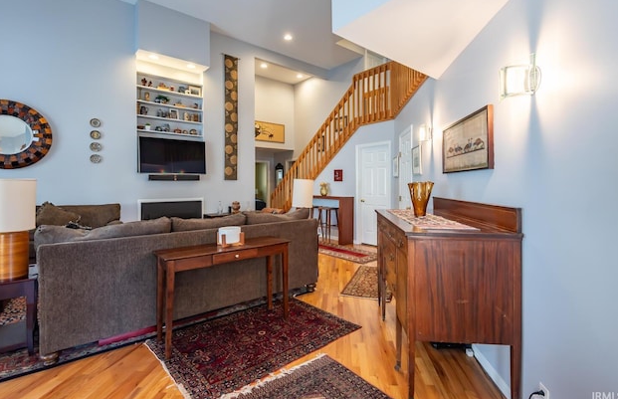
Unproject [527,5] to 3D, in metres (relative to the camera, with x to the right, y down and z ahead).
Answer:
(1.17, -1.04, 1.62)

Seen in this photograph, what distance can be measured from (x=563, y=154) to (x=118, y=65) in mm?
5911

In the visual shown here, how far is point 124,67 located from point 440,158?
16.8 feet

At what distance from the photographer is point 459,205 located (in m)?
2.50

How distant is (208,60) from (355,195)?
3894mm

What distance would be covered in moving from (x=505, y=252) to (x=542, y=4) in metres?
1.27

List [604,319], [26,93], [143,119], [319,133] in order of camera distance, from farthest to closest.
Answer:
[319,133]
[143,119]
[26,93]
[604,319]

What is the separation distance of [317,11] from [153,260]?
508 cm

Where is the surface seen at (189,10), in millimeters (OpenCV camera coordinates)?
(-2079, -3290, 5228)

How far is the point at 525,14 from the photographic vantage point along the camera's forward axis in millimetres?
1637

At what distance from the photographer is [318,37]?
21.0 feet

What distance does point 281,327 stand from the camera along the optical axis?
2.66 m

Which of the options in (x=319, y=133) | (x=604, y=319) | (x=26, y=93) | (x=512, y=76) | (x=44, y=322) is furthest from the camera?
(x=319, y=133)

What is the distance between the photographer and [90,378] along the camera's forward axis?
6.42 ft

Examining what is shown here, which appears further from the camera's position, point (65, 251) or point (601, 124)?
point (65, 251)

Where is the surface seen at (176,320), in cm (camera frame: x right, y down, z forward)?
(-116, 106, 263)

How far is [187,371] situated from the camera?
2024mm

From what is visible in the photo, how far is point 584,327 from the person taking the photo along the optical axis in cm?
122

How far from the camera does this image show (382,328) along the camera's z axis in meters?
2.69

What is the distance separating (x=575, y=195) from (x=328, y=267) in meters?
3.68

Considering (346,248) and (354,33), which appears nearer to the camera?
(354,33)

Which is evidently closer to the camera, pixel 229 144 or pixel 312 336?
pixel 312 336

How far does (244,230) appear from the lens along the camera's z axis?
2.97 metres
